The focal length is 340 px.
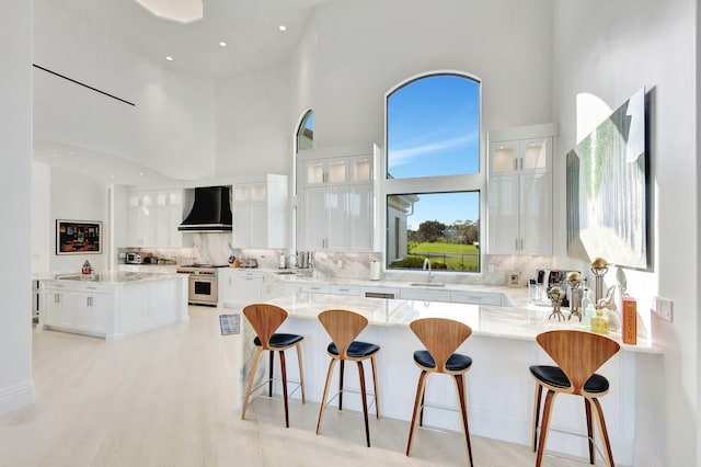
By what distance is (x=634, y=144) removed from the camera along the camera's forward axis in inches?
85.0

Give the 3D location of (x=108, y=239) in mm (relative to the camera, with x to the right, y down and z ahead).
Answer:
(-6861, 171, 9695)

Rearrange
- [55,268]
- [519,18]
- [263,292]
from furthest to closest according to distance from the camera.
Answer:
1. [55,268]
2. [263,292]
3. [519,18]

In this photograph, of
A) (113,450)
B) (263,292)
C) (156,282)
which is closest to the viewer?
(113,450)

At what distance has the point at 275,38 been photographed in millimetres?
6656

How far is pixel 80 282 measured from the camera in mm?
5238

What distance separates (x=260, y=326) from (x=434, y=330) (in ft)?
4.47

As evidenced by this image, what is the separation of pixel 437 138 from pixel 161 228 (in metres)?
6.84

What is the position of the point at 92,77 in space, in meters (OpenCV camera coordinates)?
(-4.56, -2.76, 6.03)

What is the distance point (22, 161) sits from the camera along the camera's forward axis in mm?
3061

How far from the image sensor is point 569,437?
2.40 meters

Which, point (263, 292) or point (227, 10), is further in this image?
point (263, 292)

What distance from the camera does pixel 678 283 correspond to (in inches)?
70.8

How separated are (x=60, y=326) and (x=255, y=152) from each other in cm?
474

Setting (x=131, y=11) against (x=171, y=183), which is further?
(x=171, y=183)

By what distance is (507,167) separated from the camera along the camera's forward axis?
4.31 meters

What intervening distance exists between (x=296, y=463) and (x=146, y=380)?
2.23m

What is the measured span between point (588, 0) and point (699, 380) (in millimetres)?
3253

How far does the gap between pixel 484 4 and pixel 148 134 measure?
21.5 feet

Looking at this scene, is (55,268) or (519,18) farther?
(55,268)

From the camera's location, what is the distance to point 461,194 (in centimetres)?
497

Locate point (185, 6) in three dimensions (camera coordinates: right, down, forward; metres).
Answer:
(-2.92, -4.03, 6.05)

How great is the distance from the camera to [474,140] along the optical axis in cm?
485
